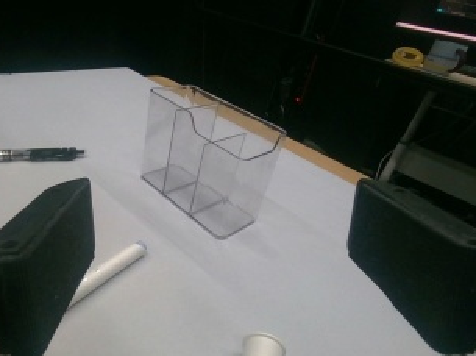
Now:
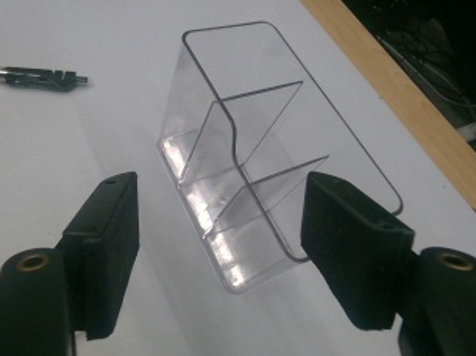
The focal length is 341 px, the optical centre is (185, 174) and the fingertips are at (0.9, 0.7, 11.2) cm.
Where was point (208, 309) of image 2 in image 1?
[208, 249]
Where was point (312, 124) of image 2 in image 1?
[232, 121]
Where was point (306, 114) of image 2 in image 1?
[227, 118]
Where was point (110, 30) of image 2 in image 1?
[89, 130]
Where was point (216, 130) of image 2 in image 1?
[181, 126]
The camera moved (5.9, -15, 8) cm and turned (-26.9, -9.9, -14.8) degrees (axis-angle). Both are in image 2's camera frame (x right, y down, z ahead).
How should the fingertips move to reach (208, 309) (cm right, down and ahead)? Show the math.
Same point in image 1: (208, 249)
Lens distortion: small
With the camera's turn undone = (208, 249) rotated by (26.9, 9.9, 14.8) degrees = (270, 99)
Shift in y = 99 - 309 = -210 px
Pixels from centre = 99 - 174 = -75 px
Depth = (focal length * move down - pixels from centre * move ahead) / shift = (341 * (-15) - (-75) * 8) / (-210) = (-5115 - (-600)) / (-210) = -4515 / (-210) = 21.5 cm
Right of the camera = (x - centre x) * depth / focal length = (208 - 185) * 21.5 / 341 = 1.5 cm
Down from the camera = (y - centre y) * depth / focal length = (309 - 174) * 21.5 / 341 = 8.5 cm
Offset = (right, down, depth) - fingertips = (1.5, 8.5, 21.5) - (0.9, 0.7, 11.2) = (0.6, 7.8, 10.3) cm
Between the fingers? no
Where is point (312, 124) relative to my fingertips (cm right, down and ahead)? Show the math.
Same point in image 1: (232, 121)
Lens distortion: small
With the camera's turn undone = (232, 121) rotated by (26.9, 9.9, 14.8) degrees = (351, -49)
Shift in y = -49 - 124 = -173 px
Pixels from centre = -49 - 174 = -223 px
Depth = (focal length * move down - pixels from centre * move ahead) / shift = (341 * (-15) - (-223) * 8) / (-173) = (-5115 - (-1784)) / (-173) = -3331 / (-173) = 19.3 cm
Right of the camera = (x - centre x) * depth / focal length = (312 - 185) * 19.3 / 341 = 7.2 cm
Down from the camera = (y - centre y) * depth / focal length = (124 - 174) * 19.3 / 341 = -2.8 cm
Offset = (right, down, depth) - fingertips = (7.2, -2.8, 19.3) - (0.9, 0.7, 11.2) = (6.3, -3.5, 8.1) cm
Between the fingers? no
